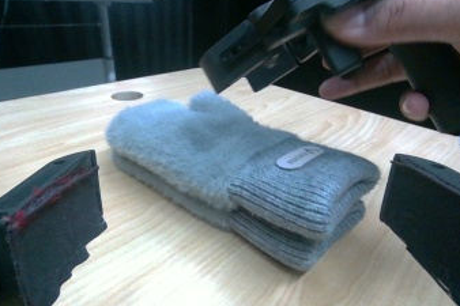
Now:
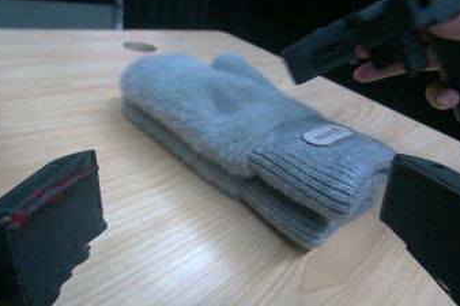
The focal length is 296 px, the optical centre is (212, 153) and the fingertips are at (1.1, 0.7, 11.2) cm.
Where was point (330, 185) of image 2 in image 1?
[304, 207]
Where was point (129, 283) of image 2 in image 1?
out of view
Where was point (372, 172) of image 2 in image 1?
[345, 186]
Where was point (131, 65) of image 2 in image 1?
[114, 119]
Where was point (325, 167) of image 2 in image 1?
[298, 190]
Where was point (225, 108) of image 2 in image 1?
[202, 146]
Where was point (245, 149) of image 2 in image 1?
[224, 183]
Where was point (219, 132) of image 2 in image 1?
[199, 170]
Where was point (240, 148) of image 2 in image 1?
[219, 183]
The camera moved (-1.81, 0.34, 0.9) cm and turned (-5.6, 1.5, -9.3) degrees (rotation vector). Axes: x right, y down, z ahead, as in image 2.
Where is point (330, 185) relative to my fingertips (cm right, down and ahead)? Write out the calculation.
In image 1: (304, 207)
Lens distortion: small
Without the rotation = (304, 207) rotated by (5.6, -1.5, 9.3) degrees = (287, 191)
Parallax in x = 287 - 330 = -43 px
Pixels from centre = 287 - 212 = 75 px
Depth = (focal length * move right - pixels from centre * move ahead) / parallax = (296 * (-1.81) - 75 * 0.9) / (-43) = (-535.76 - 67.5) / (-43) = -603.26 / (-43) = 14.0 cm
Right of the camera = (x - centre x) * depth / focal length = (330 - 212) * 14.0 / 296 = 5.6 cm
Down from the camera = (y - centre y) * depth / focal length = (185 - 153) * 14.0 / 296 = 1.5 cm
From the fingertips = (right, down, depth) - fingertips = (5.6, 1.5, 14.0) - (1.1, 0.7, 11.2) = (4.5, 0.8, 2.8) cm
Between the fingers? no
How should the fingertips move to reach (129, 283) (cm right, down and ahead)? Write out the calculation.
In image 1: out of view, so can't triangulate
Estimated depth: about 14.0 cm
Right of the camera = (x - centre x) * depth / focal length = (129 - 212) * 14.0 / 296 = -3.9 cm
Down from the camera = (y - centre y) * depth / focal length = (283 - 153) * 14.0 / 296 = 6.1 cm
From the fingertips = (right, down, depth) - fingertips = (-3.9, 6.1, 14.0) - (1.1, 0.7, 11.2) = (-5.0, 5.4, 2.8) cm
Between the fingers? no
